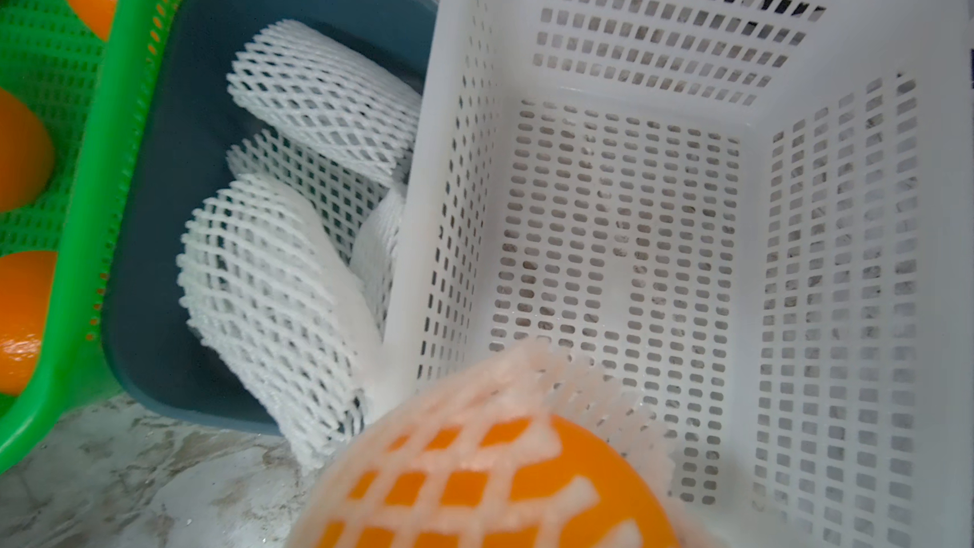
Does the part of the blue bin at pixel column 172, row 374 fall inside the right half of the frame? no
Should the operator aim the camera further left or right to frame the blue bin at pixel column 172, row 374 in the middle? left
